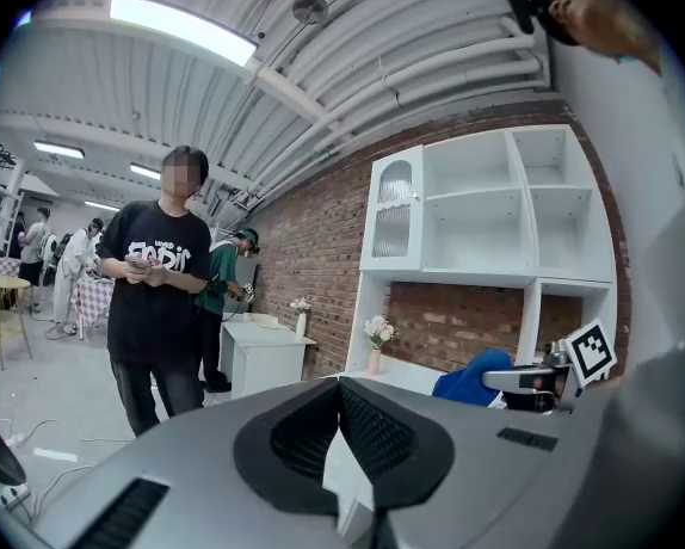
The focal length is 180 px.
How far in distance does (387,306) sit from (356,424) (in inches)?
40.53

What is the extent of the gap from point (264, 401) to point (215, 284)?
1570 mm

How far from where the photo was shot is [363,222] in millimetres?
1338

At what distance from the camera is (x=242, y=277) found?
229.8 centimetres

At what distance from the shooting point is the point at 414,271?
706 millimetres

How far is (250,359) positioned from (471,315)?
4.262ft

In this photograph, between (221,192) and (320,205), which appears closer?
(320,205)

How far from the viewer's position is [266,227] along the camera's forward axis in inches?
102.75

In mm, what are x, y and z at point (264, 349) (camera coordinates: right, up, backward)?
(-523, -498, -1086)

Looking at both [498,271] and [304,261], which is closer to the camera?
[498,271]

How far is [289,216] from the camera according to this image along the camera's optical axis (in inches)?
84.81

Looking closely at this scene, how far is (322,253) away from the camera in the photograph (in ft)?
5.186

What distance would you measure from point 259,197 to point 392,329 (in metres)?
2.722

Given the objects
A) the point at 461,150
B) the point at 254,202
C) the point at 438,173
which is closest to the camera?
the point at 461,150

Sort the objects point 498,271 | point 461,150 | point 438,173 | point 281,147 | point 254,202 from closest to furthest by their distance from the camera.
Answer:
point 498,271
point 461,150
point 438,173
point 281,147
point 254,202

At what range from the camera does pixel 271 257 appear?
2269mm

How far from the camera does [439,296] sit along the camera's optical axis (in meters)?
0.881

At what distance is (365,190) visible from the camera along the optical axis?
138.6 centimetres

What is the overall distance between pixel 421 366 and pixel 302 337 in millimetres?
989

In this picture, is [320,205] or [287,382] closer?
[287,382]

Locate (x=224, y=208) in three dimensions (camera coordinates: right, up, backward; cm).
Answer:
(-233.8, 136.5, -313.1)

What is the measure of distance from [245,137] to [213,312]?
6.982ft

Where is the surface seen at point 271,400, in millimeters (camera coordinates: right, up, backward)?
(-35, -62, -73)
